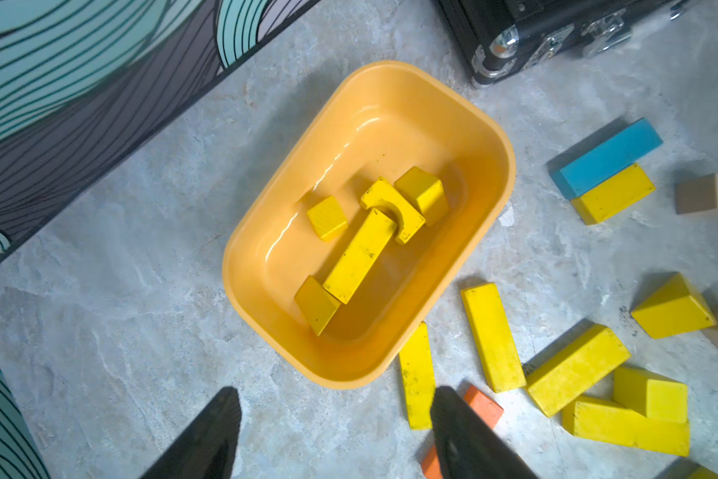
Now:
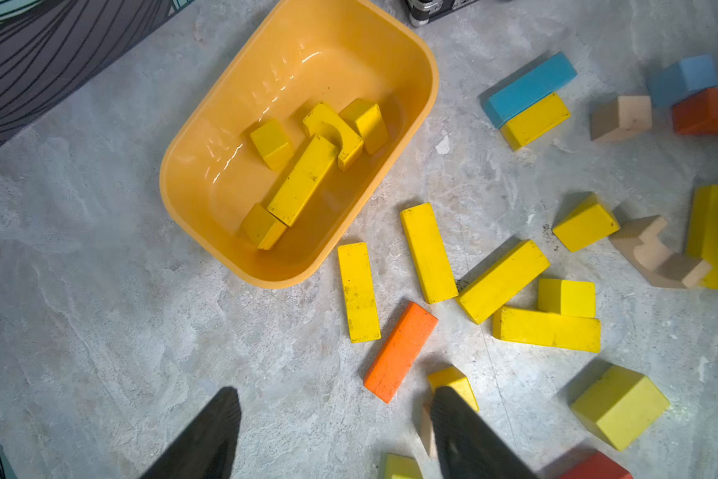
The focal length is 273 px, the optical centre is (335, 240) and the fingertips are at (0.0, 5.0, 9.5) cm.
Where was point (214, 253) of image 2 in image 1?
[267, 340]
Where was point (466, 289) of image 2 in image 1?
[535, 376]
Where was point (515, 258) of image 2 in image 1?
[590, 347]
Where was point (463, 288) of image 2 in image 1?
[530, 375]
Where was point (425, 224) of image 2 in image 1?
[490, 307]
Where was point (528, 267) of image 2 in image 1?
[605, 357]
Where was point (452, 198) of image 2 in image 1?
[517, 275]
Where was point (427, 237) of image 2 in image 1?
[492, 321]
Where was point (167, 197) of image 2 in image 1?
[228, 283]
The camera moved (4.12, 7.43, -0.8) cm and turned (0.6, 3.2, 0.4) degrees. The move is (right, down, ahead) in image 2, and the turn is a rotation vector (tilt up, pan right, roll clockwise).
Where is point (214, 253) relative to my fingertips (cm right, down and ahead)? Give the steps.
Match in image 1: (267, 340)
Lens distortion: small
With the camera's turn undone = (267, 340) rotated by (-0.6, -3.2, -0.4) degrees = (251, 345)
Parallax in y = 345 − 253 = 92 px
Pixels from centre = 345 − 240 = 105 px
Depth = (focal length × move down − pixels from centre × move ahead) ÷ parallax = (273 × 7.43 − 105 × (-0.8)) ÷ 92 = (2028.39 − (-84)) ÷ 92 = 2112.39 ÷ 92 = 23.0 cm
Right of the camera = (x − centre x) × depth ÷ focal length = (214 − 335) × 23.0 ÷ 273 = -10.2 cm
Down from the camera = (y − centre y) × depth ÷ focal length = (253 − 240) × 23.0 ÷ 273 = 1.1 cm
Offset = (right, down, depth) − fingertips = (-10.2, 1.1, 23.0) − (0.0, 5.0, 9.5) = (-10.2, -3.9, 13.5) cm
Between the fingers? no
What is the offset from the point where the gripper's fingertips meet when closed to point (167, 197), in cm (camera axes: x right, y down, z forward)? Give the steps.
Match in image 1: (228, 283)
Lens distortion: small
With the camera's turn undone = (228, 283) rotated by (-0.6, -3.2, -0.4) degrees = (210, 288)
Parallax in y = 288 − 197 = 91 px
Pixels from centre = 288 − 240 = 48 px
Depth = (focal length × move down − pixels from centre × move ahead) ÷ parallax = (273 × 7.43 − 48 × (-0.8)) ÷ 91 = (2028.39 − (-38.4)) ÷ 91 = 2066.79 ÷ 91 = 22.7 cm
Right of the camera ≈ -14.0 cm
Down from the camera ≈ -3.4 cm
Offset = (right, down, depth) − fingertips = (-14.0, -3.4, 22.7) − (0.0, 5.0, 9.5) = (-14.0, -8.4, 13.2) cm
Between the fingers? no
